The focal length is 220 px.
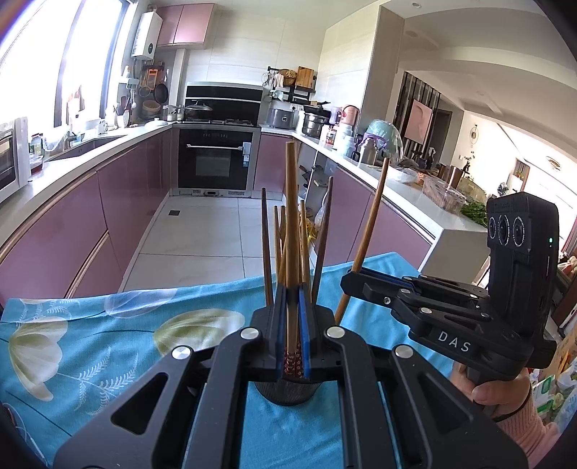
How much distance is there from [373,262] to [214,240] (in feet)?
4.648

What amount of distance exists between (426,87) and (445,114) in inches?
34.46

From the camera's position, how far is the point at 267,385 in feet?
0.643

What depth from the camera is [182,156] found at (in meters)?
1.987

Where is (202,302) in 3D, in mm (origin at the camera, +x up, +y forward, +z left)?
(-105, 308, 134)

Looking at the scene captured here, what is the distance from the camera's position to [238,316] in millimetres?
310

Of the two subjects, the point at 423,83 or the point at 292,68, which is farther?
the point at 423,83

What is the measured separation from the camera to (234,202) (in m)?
2.297

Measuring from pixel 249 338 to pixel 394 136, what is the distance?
5.676 feet

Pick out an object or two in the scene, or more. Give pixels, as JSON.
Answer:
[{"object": "blue floral cloth", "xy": [90, 334]}]

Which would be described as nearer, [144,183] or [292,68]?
[144,183]

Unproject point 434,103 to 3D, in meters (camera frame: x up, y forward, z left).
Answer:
(2.360, 2.879, -2.611)

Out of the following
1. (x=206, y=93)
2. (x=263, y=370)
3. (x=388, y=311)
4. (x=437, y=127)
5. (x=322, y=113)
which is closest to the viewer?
(x=263, y=370)

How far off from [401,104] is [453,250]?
10.619 feet

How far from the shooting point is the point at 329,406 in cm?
21.0

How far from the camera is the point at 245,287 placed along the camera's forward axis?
1.163 feet

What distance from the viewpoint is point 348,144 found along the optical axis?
1.343 metres

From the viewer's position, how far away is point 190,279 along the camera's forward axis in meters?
1.293
